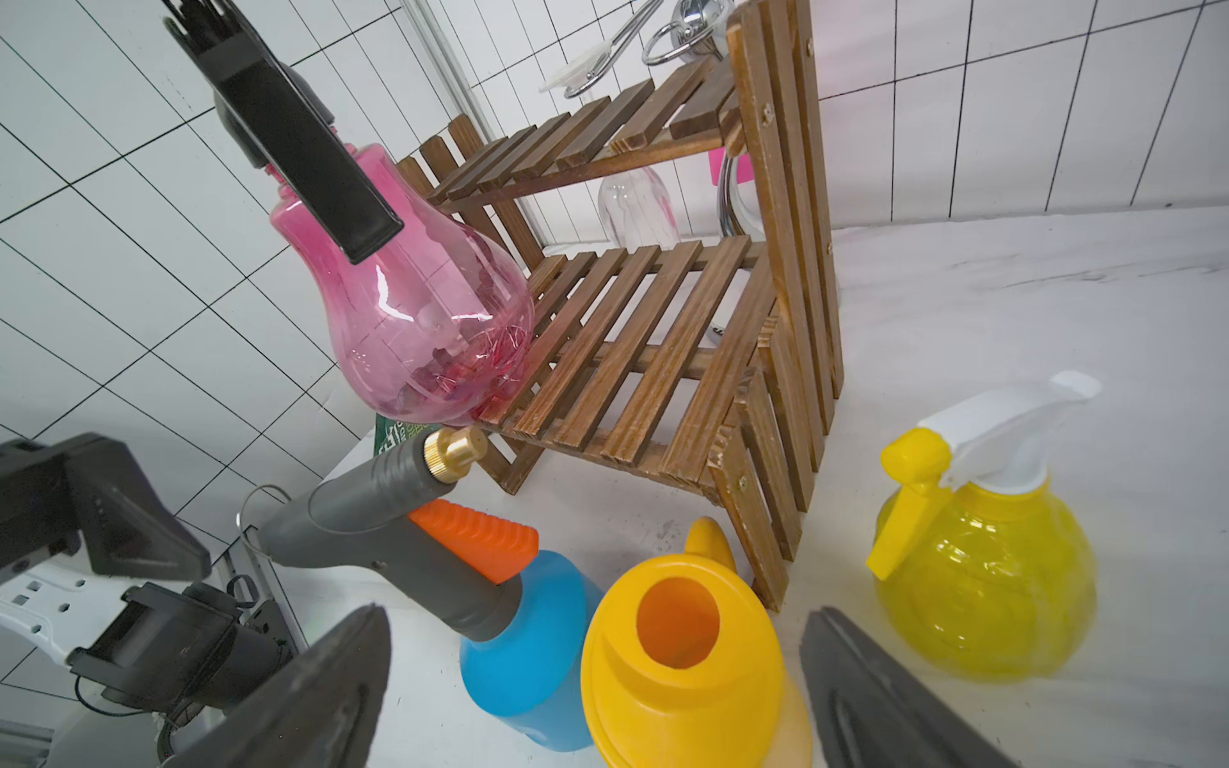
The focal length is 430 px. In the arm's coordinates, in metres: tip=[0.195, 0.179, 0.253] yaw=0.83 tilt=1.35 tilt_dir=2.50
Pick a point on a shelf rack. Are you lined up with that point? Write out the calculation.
Shelf rack: at (664, 347)
Where the gripper would land if it went straight down: (721, 757)
Error right in the image ~ 0.009 m (as if seen from straight overhead; perspective puts the point's pixel left of the landing spot)
Error up in the image ~ 0.206 m
Image right, in the arm's axes = (cos(yaw), sin(yaw)) = (cos(0.83), sin(0.83)) = (0.675, 0.738)
Image up, in the arm's axes = (-sin(yaw), cos(yaw)) = (-0.738, 0.675)
Move = error right * image right + error up * image up = 0.009 * (0.675, 0.738) + 0.206 * (-0.738, 0.675) = (-0.146, 0.146) m
Goal = tip + move = (0.195, 0.179) + (-0.146, 0.146) = (0.049, 0.325) m
Length of the move = sqrt((-0.146)**2 + 0.146**2) = 0.206 m
Lined up (within 0.02 m)? 0.206 >= 0.02, so no
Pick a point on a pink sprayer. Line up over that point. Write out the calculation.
Pink sprayer: at (427, 334)
Where the gripper would land if it went straight down: (721, 757)
Error right in the image ~ -0.122 m
Error up in the image ~ 0.185 m
Image right, in the arm's axes = (cos(yaw), sin(yaw)) = (cos(0.83), sin(0.83)) = (0.675, 0.738)
Image up, in the arm's axes = (-sin(yaw), cos(yaw)) = (-0.738, 0.675)
Move = error right * image right + error up * image up = -0.122 * (0.675, 0.738) + 0.185 * (-0.738, 0.675) = (-0.219, 0.035) m
Goal = tip + move = (0.195, 0.179) + (-0.219, 0.035) = (-0.024, 0.214) m
Length of the move = sqrt((-0.219)**2 + 0.035**2) = 0.222 m
Already lined up (within 0.02 m)? 0.222 >= 0.02, so no
